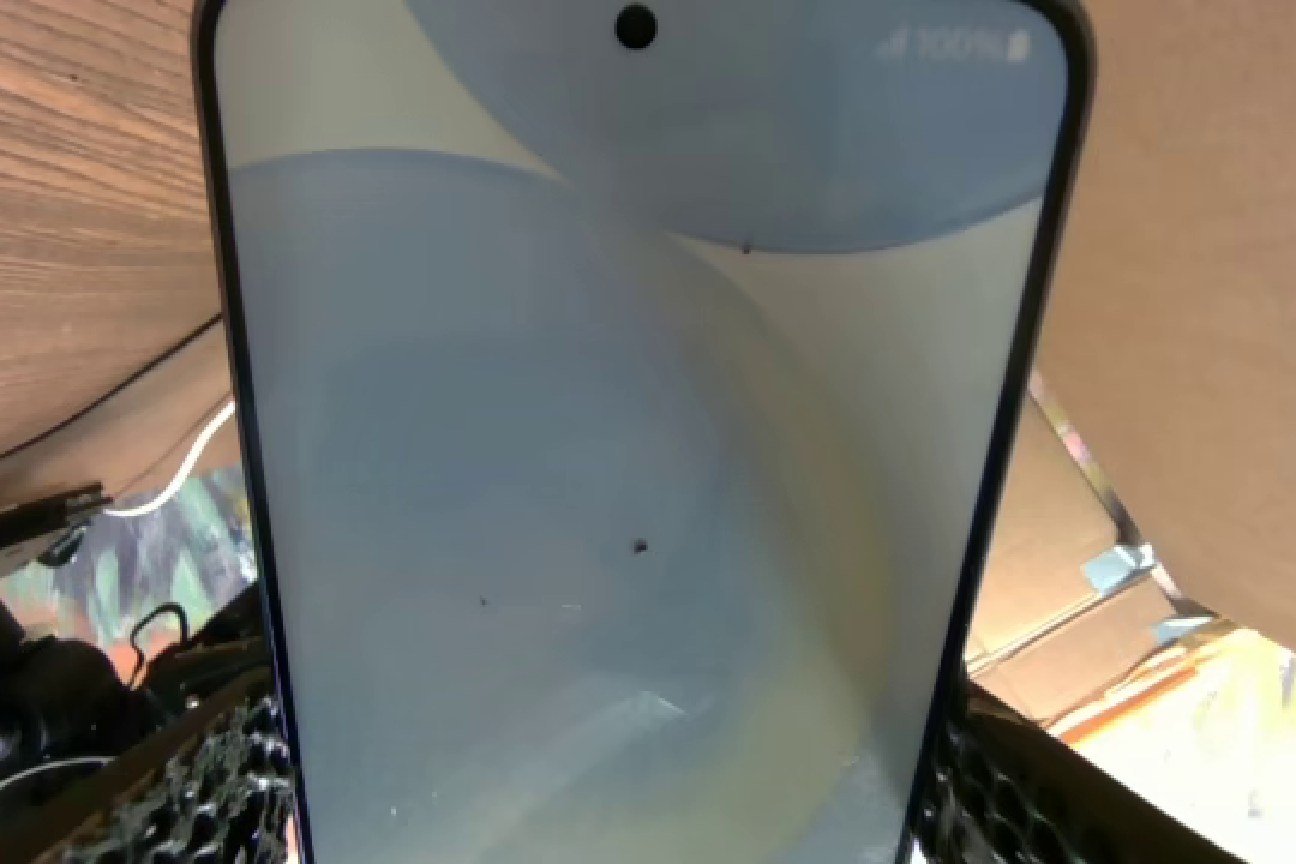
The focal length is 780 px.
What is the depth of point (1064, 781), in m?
0.066
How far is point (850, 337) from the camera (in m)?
0.071
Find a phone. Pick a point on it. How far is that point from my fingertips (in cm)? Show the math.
Where the fingertips would meet: at (613, 709), depth ≈ 9.5 cm
Phone: at (632, 481), depth ≈ 7.6 cm
Ahead = object depth - fingertip depth = 7.6 - 9.5 = -1.9 cm
Right of the fingertips ≈ 0.2 cm
Down from the fingertips ≈ -2.9 cm
Straight-line distance = √(ahead² + right² + down²) = √((-1.9)² + 0.2² + (-2.9)²) = 3.5 cm
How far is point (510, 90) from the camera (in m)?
0.065
